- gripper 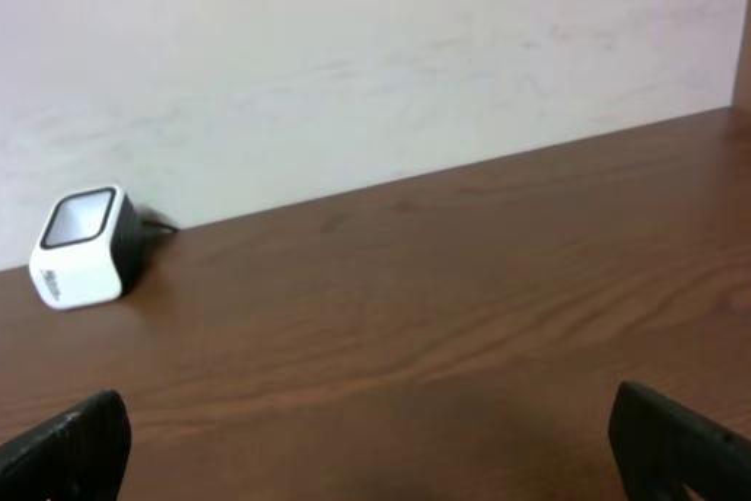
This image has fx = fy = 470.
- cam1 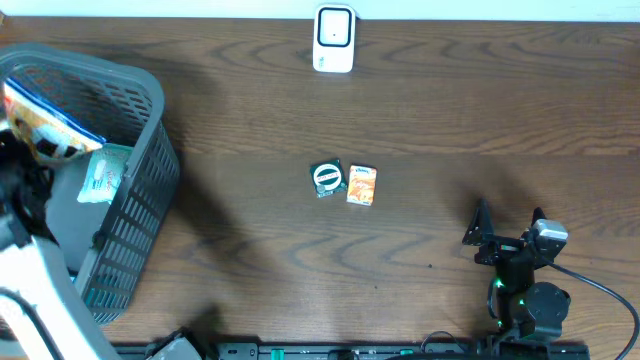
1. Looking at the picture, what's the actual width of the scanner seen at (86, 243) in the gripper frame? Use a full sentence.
From the image, the width of the scanner seen at (86, 243) in the gripper frame is estimated at 4.7 inches.
